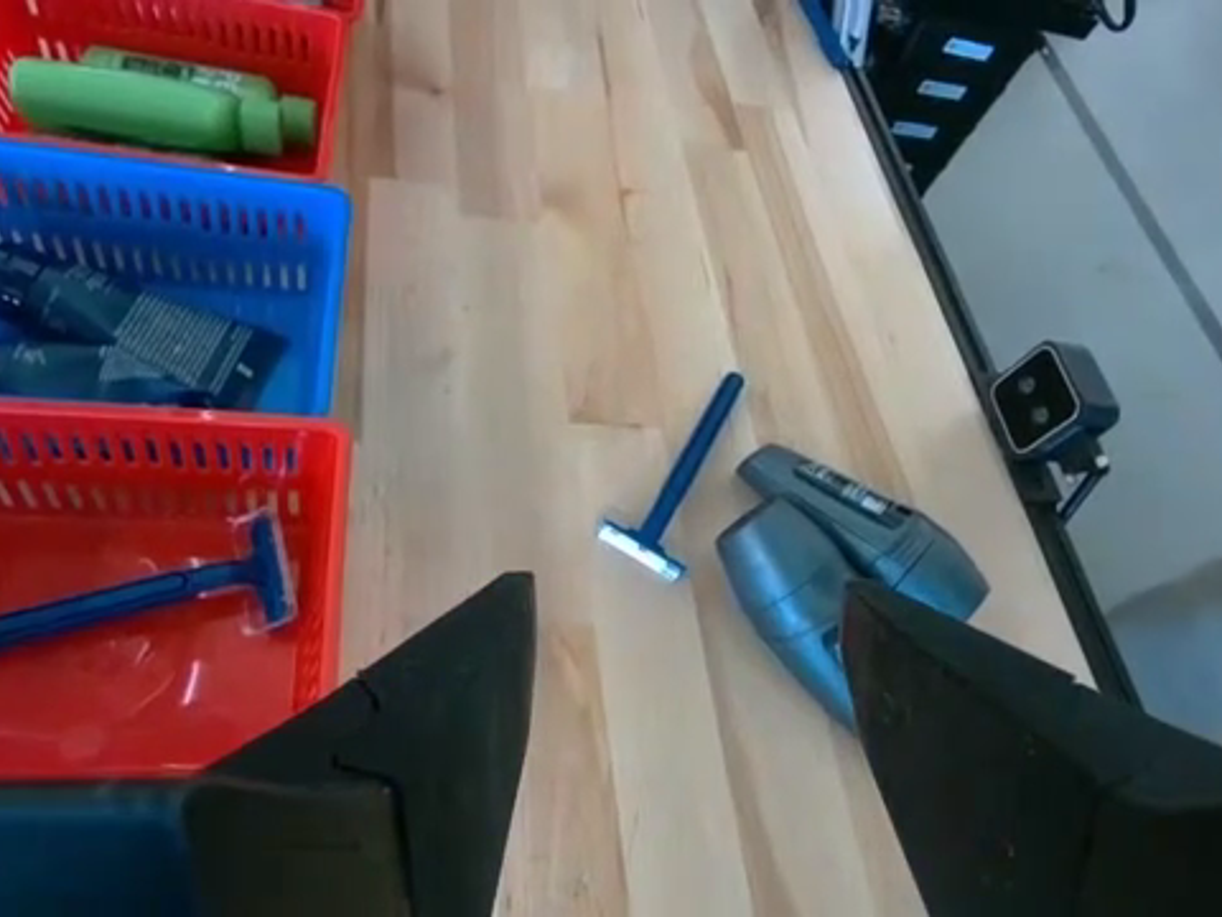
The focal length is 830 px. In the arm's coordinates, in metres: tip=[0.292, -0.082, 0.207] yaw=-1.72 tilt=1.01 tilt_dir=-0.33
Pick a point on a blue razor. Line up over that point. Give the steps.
Blue razor: at (673, 480)
Spot straight below the gripper: (481, 882)
Gap right in the image: about 0.064 m
Gap up in the image: about 0.156 m
Image right, in the arm's axes = (cos(yaw), sin(yaw)) = (cos(-1.72), sin(-1.72)) = (-0.149, -0.989)
Image up, in the arm's axes = (-sin(yaw), cos(yaw)) = (0.989, -0.149)
Move = gap right * image right + gap up * image up = 0.064 * (-0.149, -0.989) + 0.156 * (0.989, -0.149) = (0.145, -0.087) m
New position = tip + move = (0.292, -0.082) + (0.145, -0.087) = (0.437, -0.169) m
Distance to move = sqrt(0.145^2 + (-0.087)^2) = 0.169 m
Lined up already (within 0.02 m)? 0.169 >= 0.02, so no
